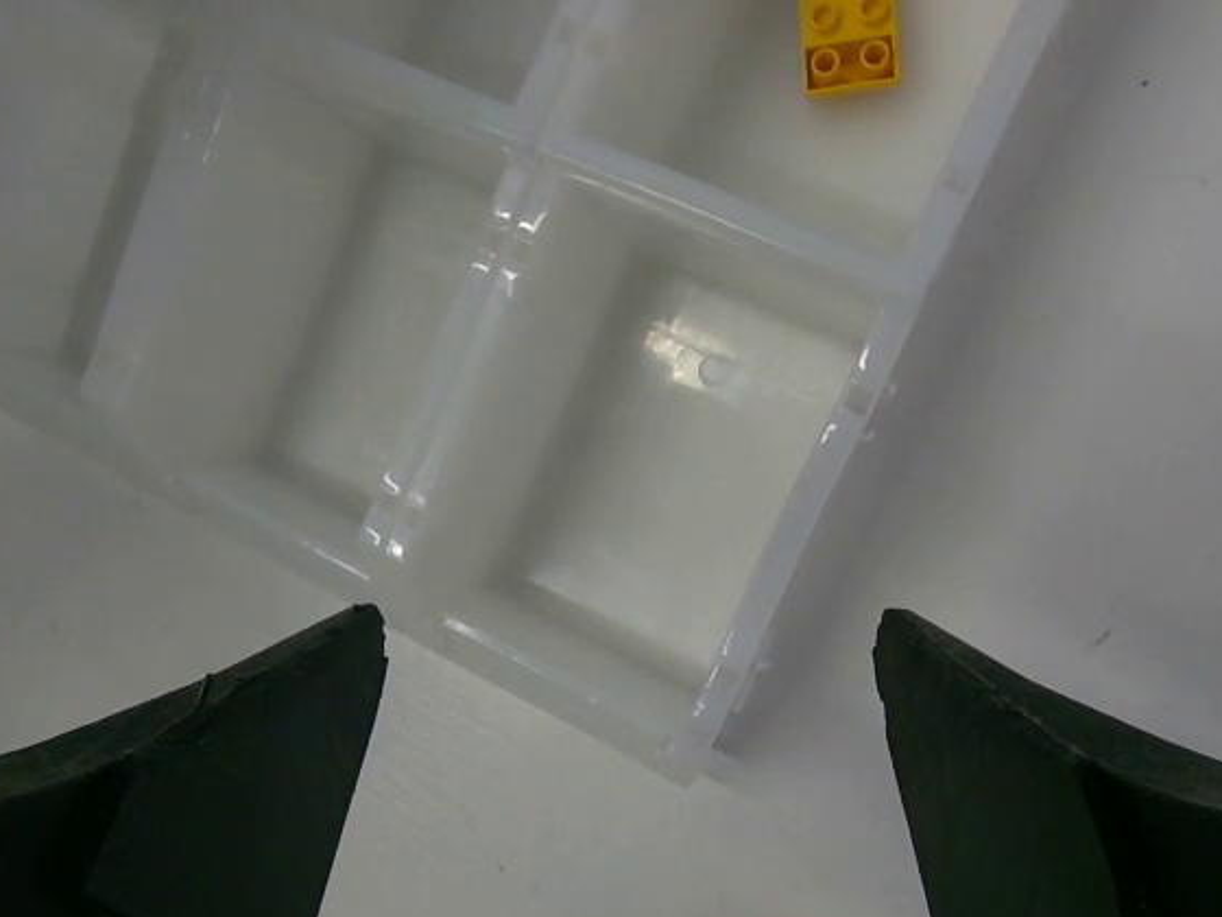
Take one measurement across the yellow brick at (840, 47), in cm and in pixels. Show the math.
Actual size: about 3.1 cm
Endpoints: (802, 49), (896, 45)
Apparent size = sqrt((896 - 802)^2 + (49 - 45)^2) = 94 px
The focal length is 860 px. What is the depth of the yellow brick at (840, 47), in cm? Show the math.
Depth = focal length * actual size / apparent size = 860 * 3.1 / 94 = 28.4 cm
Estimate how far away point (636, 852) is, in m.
0.34
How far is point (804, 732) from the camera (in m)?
0.33
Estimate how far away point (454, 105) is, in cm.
25.6
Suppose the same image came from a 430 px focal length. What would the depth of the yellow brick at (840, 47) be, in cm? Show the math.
Depth = focal length * actual size / apparent size = 430 * 3.1 / 94 = 14.2 cm
